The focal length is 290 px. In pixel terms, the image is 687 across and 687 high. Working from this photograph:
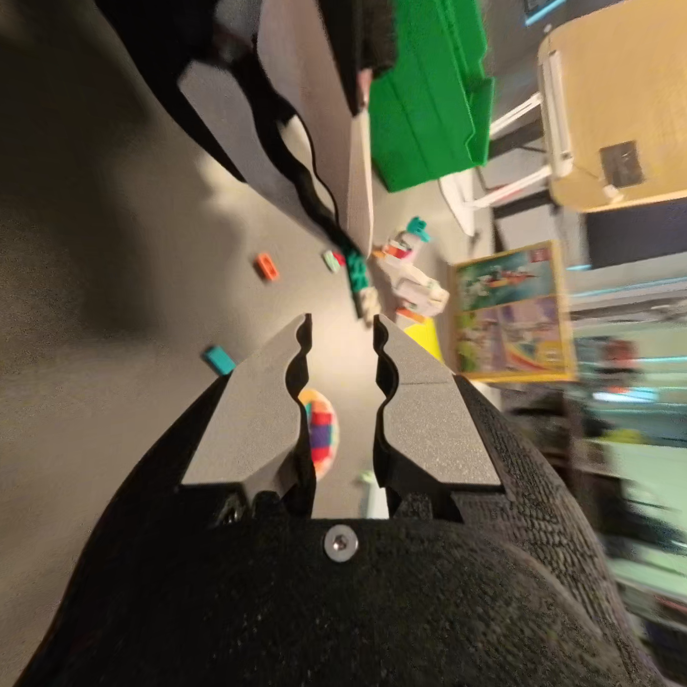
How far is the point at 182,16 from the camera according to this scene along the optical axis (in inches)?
3.87

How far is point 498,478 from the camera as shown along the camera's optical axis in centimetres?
6.4

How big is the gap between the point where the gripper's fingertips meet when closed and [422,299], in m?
0.169

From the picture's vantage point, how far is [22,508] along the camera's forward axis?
0.336ft

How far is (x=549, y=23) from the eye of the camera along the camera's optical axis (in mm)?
1938

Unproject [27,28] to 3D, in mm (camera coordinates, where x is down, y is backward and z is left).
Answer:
(-124, -114, 125)

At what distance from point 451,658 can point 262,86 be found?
0.173 m

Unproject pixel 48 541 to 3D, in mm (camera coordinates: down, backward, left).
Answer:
(73, -106, 108)

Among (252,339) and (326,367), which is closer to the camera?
(252,339)

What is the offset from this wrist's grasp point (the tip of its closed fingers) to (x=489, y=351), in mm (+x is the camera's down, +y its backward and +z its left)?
(25, -260, -210)

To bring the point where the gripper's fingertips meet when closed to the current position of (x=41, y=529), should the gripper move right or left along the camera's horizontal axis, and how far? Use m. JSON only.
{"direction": "left", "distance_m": 0.110}

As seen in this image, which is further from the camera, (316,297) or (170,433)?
(316,297)

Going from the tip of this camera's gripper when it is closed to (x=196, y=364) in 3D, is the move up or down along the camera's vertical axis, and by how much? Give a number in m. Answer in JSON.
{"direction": "down", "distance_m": 0.024}

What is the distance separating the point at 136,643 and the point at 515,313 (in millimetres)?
460

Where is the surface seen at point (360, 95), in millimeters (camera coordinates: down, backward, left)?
(-89, -104, -6)

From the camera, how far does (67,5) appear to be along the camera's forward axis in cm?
12.4

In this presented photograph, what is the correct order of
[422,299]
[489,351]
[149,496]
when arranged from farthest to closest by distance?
[489,351]
[422,299]
[149,496]

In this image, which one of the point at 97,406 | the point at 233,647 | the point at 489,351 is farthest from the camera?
the point at 489,351

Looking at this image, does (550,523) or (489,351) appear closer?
(550,523)

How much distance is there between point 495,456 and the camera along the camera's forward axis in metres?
0.069

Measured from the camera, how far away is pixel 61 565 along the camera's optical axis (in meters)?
0.108

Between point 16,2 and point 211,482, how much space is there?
0.197 metres

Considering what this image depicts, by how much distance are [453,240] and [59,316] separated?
1.743 feet

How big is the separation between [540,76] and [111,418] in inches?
28.59

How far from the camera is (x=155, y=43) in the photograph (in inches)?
4.18

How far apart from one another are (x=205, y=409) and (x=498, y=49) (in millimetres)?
3191

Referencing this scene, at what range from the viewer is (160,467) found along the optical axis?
0.219 feet
